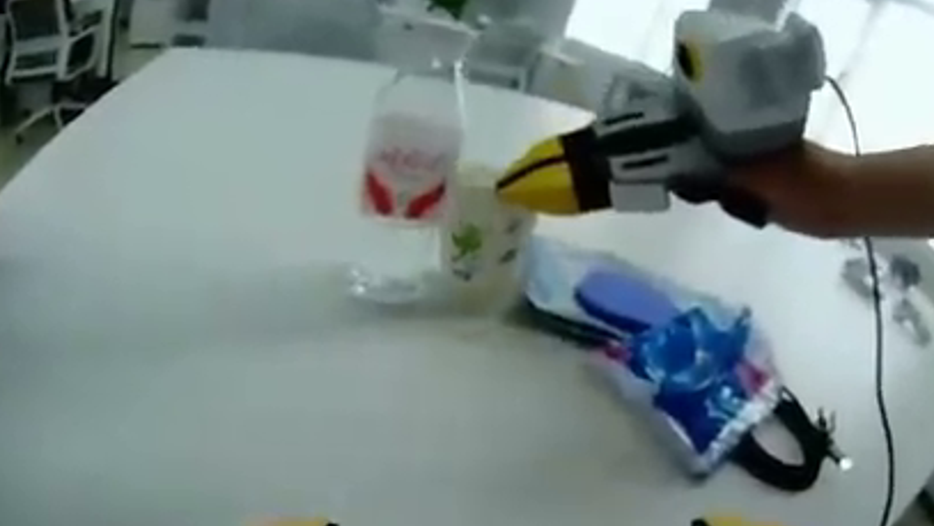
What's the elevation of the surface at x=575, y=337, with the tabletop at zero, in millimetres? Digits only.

0

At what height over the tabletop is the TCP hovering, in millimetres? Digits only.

82

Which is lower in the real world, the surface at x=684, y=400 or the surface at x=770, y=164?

surface at x=684, y=400

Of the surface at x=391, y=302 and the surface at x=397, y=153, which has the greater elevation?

surface at x=397, y=153

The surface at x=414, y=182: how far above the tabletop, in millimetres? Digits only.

89

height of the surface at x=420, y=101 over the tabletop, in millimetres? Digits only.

133

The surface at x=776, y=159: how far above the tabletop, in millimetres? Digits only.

177

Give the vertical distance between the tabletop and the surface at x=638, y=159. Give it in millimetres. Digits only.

140

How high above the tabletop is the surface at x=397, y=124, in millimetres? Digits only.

118

